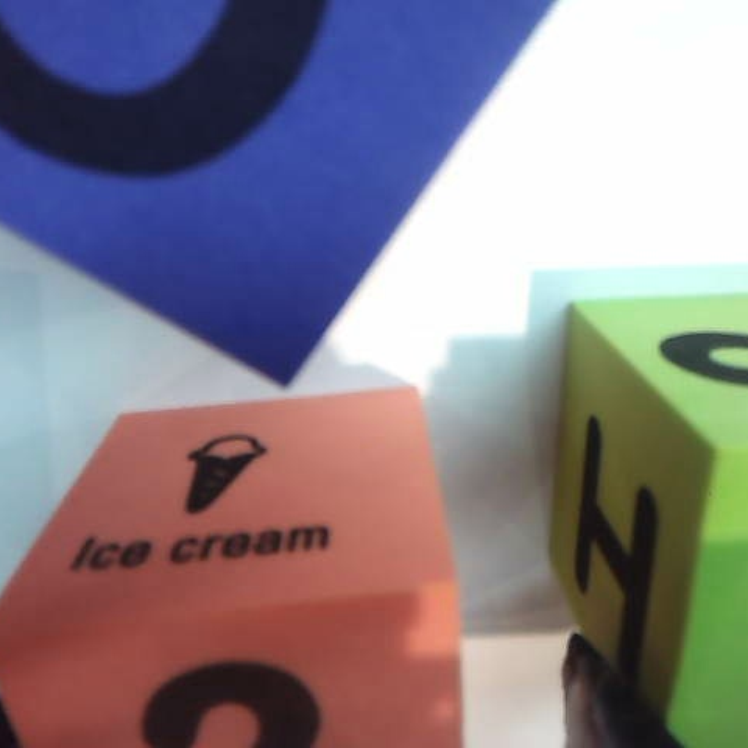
delta to the lime green block @ [730, 515] (gripper frame) (inches; positive means right and down and forward) = 1.7, -1.3, -0.3
